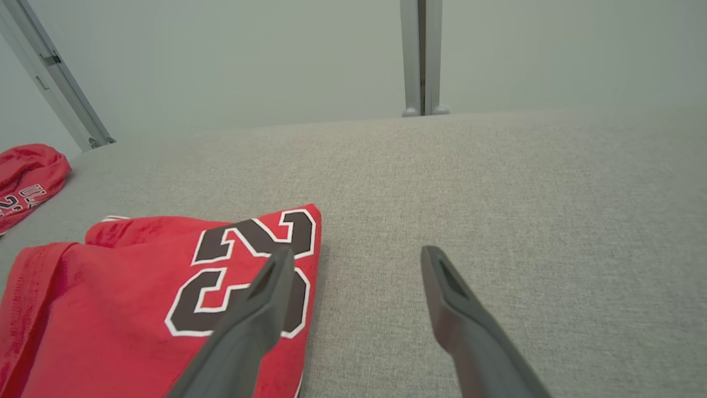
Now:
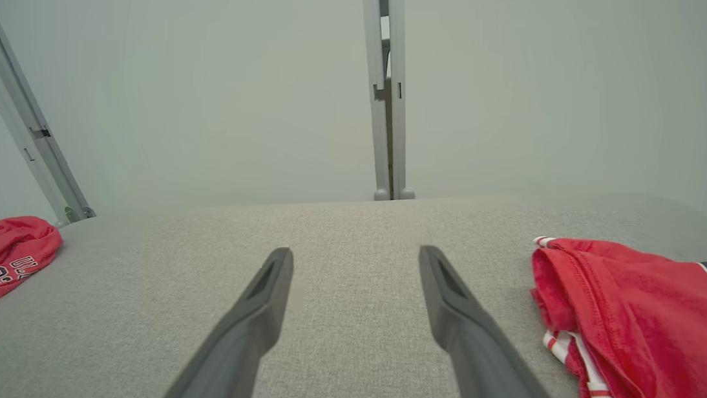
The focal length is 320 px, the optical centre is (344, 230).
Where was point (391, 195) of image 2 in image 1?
[421, 114]
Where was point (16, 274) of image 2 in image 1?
[26, 203]
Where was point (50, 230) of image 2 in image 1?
[57, 158]
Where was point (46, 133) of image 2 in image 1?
[57, 59]
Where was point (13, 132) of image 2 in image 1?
[22, 59]
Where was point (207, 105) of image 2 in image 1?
[214, 15]
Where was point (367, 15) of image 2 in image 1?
out of view
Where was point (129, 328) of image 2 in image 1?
hidden
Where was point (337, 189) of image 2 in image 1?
[361, 109]
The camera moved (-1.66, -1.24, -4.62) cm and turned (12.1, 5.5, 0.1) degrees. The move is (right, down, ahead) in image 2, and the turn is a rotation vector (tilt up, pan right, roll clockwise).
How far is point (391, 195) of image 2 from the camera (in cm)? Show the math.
Match in image 1: (421, 114)
Lens distortion: small
Without the rotation = (421, 114) rotated by (-12.1, -5.5, -0.1) degrees = (386, 187)
Shift in y = 187 - 195 = -8 px, too small to triangulate
Depth by eye ≈ 89.2 cm
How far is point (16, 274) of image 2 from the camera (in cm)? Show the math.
Match in image 1: (26, 203)
Lens distortion: too large to triangulate
Depth by eye ≈ 39.9 cm
